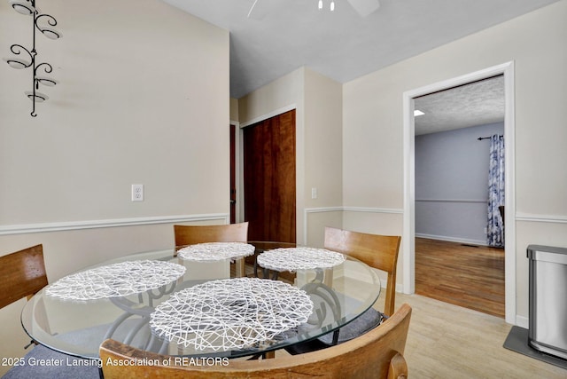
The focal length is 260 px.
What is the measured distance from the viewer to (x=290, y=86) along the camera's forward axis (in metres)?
3.09

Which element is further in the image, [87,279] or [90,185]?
[90,185]

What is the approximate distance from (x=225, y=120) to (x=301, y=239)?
1503 mm

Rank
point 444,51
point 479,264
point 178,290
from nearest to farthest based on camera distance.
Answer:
1. point 178,290
2. point 444,51
3. point 479,264

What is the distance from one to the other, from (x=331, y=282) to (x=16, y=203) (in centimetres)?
170

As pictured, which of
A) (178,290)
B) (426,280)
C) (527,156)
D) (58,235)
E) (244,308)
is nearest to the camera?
(244,308)

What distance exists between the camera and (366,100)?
10.3 feet

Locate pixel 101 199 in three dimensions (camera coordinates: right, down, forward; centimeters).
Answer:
(-117, 6, 167)

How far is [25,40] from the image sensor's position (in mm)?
1444

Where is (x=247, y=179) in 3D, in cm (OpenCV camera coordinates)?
(-53, -14, 384)

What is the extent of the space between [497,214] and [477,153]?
1318 millimetres

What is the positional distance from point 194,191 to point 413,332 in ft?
6.68

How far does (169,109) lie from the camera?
77.9 inches

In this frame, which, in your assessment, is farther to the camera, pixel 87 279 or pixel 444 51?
pixel 444 51

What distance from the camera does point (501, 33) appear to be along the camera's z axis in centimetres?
219

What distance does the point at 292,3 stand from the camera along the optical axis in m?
1.94

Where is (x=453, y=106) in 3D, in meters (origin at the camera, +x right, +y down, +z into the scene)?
(2.78, -1.35, 4.27)

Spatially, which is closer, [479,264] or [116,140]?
[116,140]

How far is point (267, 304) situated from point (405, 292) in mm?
2478

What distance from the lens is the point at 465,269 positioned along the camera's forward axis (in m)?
3.67

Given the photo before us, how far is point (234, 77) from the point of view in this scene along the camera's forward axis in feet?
10.6

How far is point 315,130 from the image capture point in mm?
3025

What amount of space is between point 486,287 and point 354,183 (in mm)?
1869
